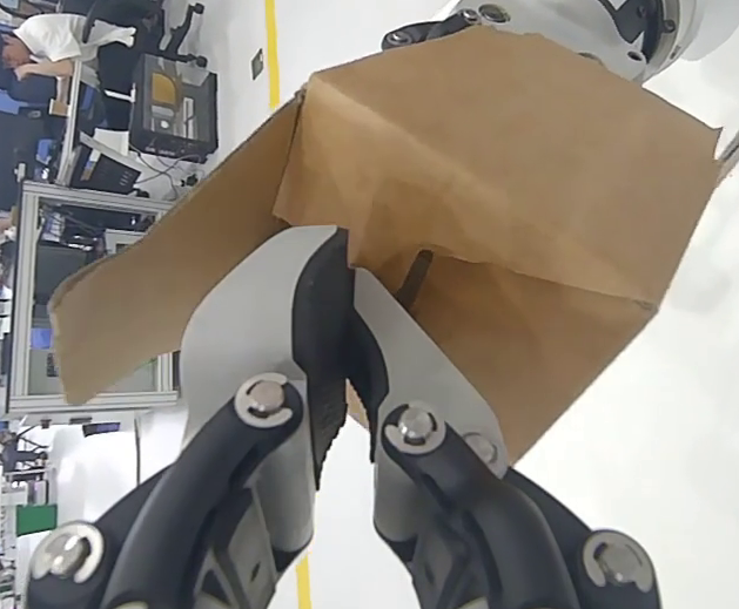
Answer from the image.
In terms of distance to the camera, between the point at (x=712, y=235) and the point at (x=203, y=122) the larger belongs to the point at (x=203, y=122).
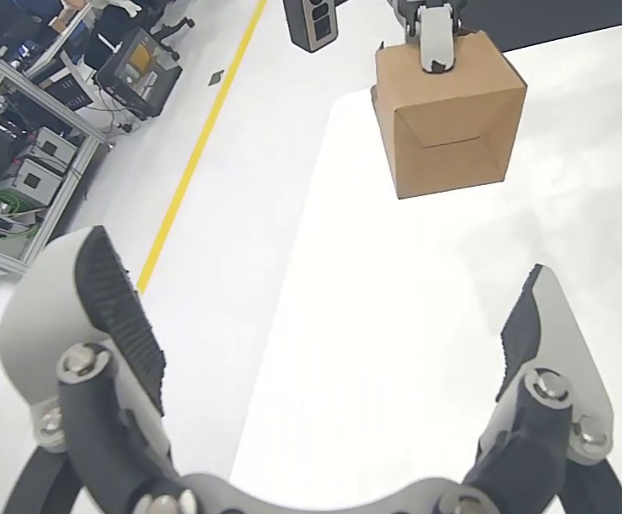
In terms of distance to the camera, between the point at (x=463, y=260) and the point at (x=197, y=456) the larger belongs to the point at (x=197, y=456).
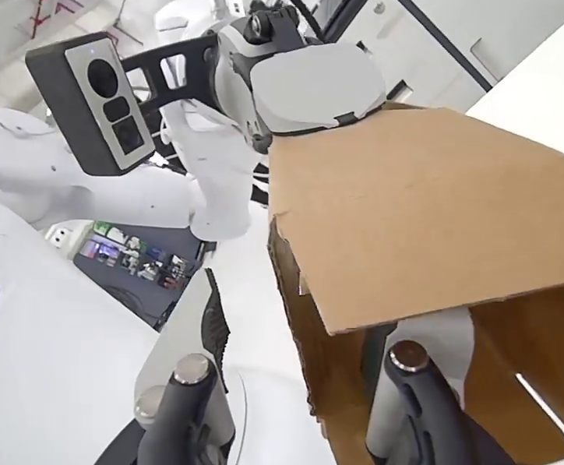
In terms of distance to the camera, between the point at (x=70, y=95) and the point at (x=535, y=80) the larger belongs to the point at (x=535, y=80).
